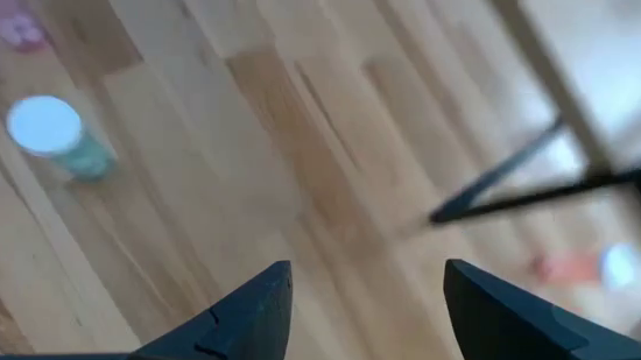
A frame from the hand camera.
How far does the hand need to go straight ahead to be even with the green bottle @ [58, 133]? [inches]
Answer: 3.0 in
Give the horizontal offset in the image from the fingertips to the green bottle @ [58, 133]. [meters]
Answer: Left 0.138 m
